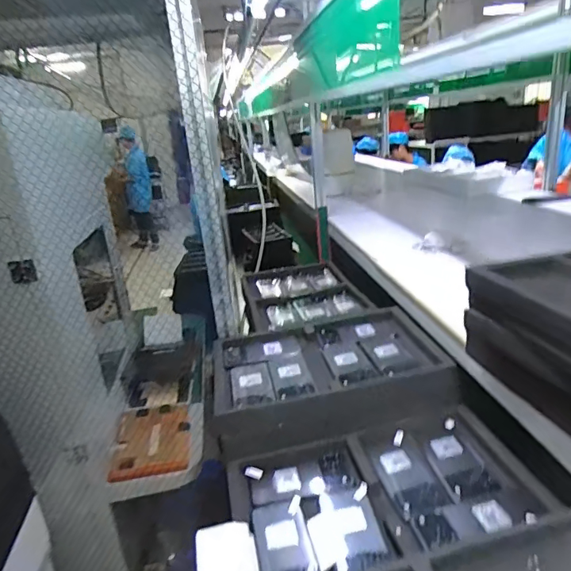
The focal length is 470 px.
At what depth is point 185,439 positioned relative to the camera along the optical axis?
5.238 feet

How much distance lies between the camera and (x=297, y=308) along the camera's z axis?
4.022 feet

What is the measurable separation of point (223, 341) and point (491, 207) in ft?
4.98

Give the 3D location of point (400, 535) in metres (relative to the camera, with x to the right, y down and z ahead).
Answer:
(0.148, 0.323, 0.612)

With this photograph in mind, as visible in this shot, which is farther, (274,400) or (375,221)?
(375,221)

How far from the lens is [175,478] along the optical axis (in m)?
1.20

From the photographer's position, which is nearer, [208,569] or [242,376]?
[208,569]

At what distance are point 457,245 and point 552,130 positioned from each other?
0.97 m

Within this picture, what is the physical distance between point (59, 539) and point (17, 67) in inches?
48.59

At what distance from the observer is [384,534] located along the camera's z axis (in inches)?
24.66

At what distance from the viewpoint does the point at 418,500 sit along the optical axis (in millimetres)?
677

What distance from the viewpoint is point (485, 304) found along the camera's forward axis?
0.63 meters

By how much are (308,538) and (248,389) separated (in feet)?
0.97

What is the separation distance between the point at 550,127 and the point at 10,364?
6.637 feet

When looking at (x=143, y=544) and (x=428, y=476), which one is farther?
(x=143, y=544)

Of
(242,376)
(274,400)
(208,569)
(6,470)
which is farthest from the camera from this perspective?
(6,470)

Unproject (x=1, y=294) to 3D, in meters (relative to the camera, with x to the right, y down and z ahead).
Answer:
(-0.722, 0.023, 1.209)

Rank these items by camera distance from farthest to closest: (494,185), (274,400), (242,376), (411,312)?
(494,185), (411,312), (242,376), (274,400)

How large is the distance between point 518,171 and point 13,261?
2028 mm

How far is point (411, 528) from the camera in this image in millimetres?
628

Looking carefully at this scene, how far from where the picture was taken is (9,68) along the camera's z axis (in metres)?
0.90

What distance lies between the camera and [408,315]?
41.04 inches

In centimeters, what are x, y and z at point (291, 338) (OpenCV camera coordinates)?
(1.3, 11.7, 105.4)
